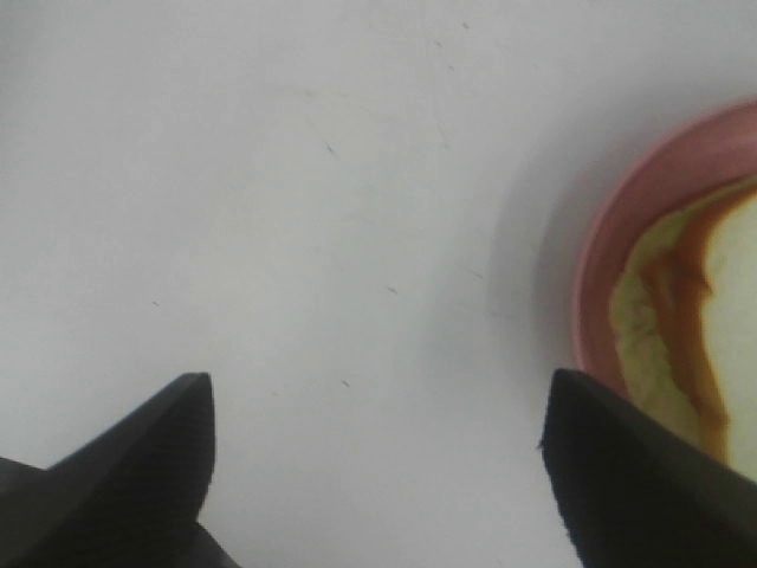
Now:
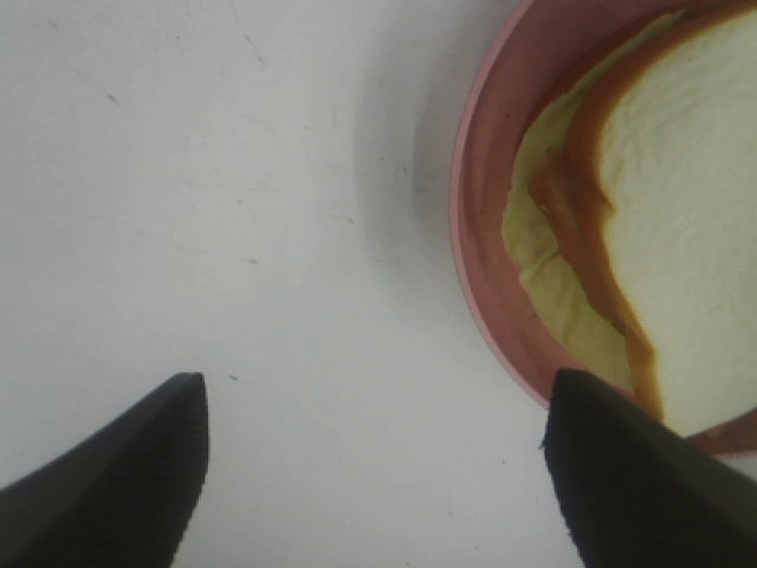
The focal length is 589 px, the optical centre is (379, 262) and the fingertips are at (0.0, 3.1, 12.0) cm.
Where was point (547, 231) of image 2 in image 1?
[648, 309]
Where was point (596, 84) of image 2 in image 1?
[707, 205]
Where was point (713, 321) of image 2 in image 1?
out of view
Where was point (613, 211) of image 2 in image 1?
[711, 293]
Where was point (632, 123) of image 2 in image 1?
[736, 232]
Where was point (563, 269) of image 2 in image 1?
[655, 346]
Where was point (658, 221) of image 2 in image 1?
[746, 311]
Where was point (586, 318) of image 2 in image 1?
[667, 393]
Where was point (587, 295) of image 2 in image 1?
[672, 370]
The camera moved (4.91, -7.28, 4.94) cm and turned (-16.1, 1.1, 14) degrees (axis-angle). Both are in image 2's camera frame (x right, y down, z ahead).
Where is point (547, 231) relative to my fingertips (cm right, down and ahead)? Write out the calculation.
Match in image 1: (648, 309)
Lens distortion: small
Corrected for the turn = (648, 309) rotated by (16.1, -1.1, -14) degrees = (626, 76)
Parallax in y = 76 − 231 = -155 px
Pixels from centre = 76 − 262 = -186 px
Depth = (focal length × move down − pixels from centre × move ahead) / parallax = (589 × (-7.28) − (-186) × 4.94) / (-155) = (-4287.92 − (-918.84)) / (-155) = -3369.08 / (-155) = 21.7 cm
Right of the camera = (x − centre x) × depth / focal length = (547 − 379) × 21.7 / 589 = 6.2 cm
Down from the camera = (y − centre y) × depth / focal length = (231 − 262) × 21.7 / 589 = -1.1 cm
From the fingertips = (right, down, depth) − fingertips = (6.2, -1.1, 21.7) − (0.0, 3.1, 12.0) = (6.2, -4.2, 9.7) cm
Would the fingertips close on that exact spot? no
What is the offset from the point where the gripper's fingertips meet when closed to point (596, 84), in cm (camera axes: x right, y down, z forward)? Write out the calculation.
Match in image 1: (707, 205)
Lens distortion: small
Corrected for the turn = (707, 205) rotated by (16.1, -1.1, -14) degrees = (675, -54)
Parallax in y = -54 − 84 = -138 px
Pixels from centre = -54 − 262 = -316 px
Depth = (focal length × move down − pixels from centre × move ahead) / parallax = (589 × (-7.28) − (-316) × 4.94) / (-138) = (-4287.92 − (-1561.04)) / (-138) = -2726.88 / (-138) = 19.8 cm
Right of the camera = (x − centre x) × depth / focal length = (596 − 379) × 19.8 / 589 = 7.3 cm
Down from the camera = (y − centre y) × depth / focal length = (84 − 262) × 19.8 / 589 = -6.0 cm
From the fingertips = (right, down, depth) − fingertips = (7.3, -6.0, 19.8) − (0.0, 3.1, 12.0) = (7.3, -9.1, 7.8) cm
Would the fingertips close on that exact spot? no
